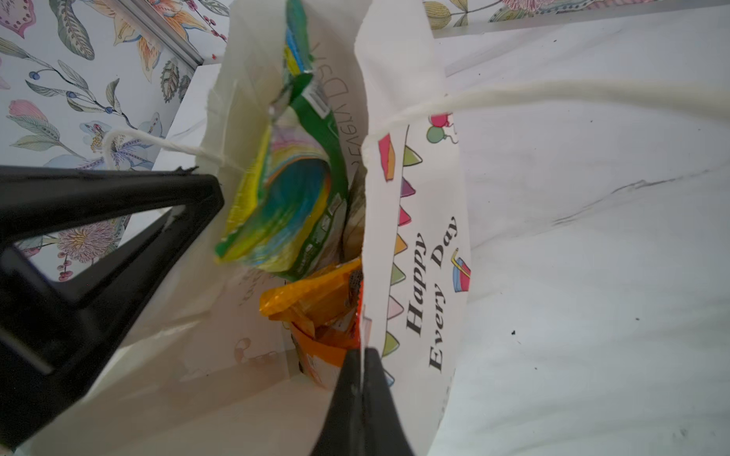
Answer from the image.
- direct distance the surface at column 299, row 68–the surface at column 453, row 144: 9.6 cm
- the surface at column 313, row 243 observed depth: 13.6 cm
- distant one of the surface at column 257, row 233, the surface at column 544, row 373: the surface at column 544, row 373
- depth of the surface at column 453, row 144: 15.7 cm
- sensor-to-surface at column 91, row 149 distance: 51.1 cm
